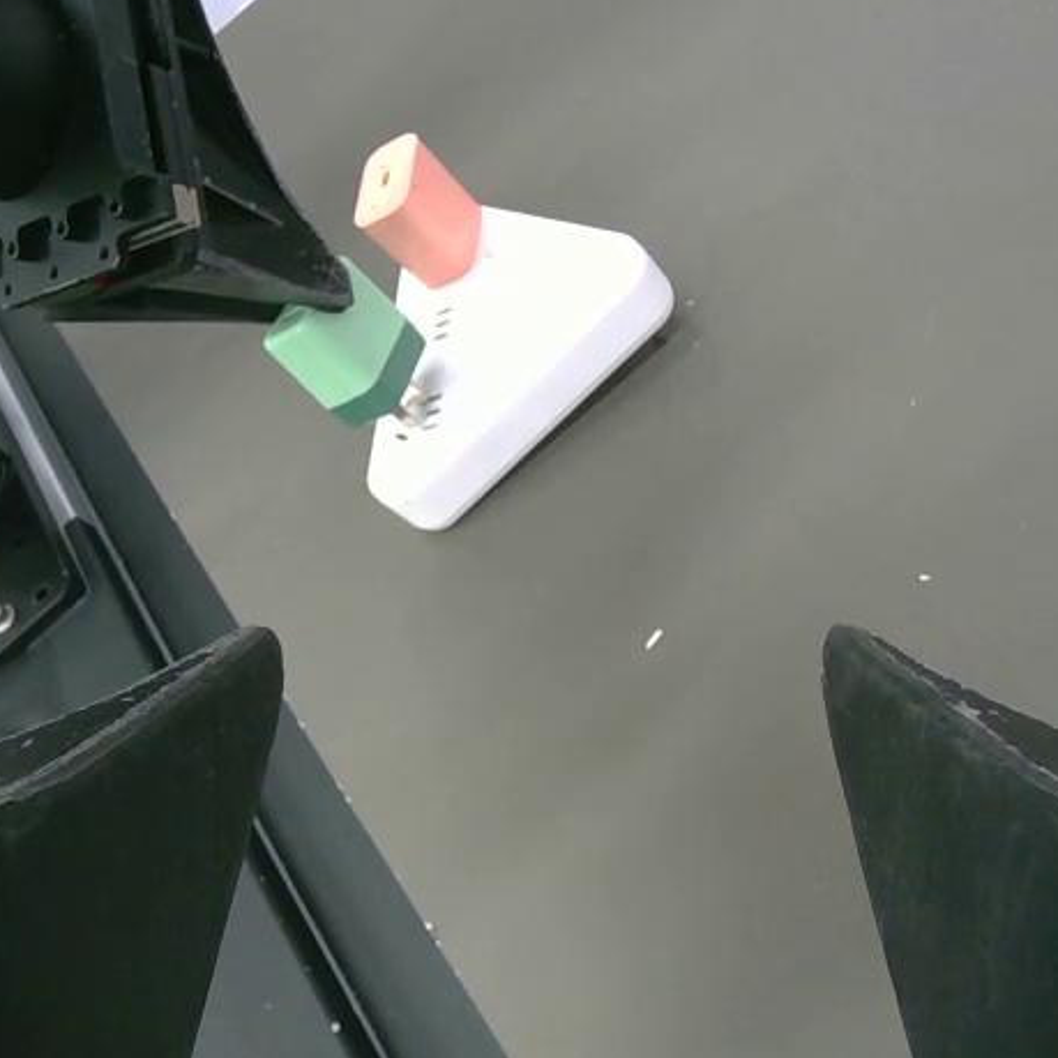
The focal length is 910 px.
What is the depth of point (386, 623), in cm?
34.7
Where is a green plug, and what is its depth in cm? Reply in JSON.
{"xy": [351, 356], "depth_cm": 30.2}
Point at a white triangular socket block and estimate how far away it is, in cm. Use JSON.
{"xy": [561, 298], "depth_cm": 33.0}
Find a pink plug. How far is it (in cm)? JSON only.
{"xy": [413, 210], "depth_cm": 34.1}
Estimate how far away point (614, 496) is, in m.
0.338
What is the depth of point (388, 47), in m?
0.529
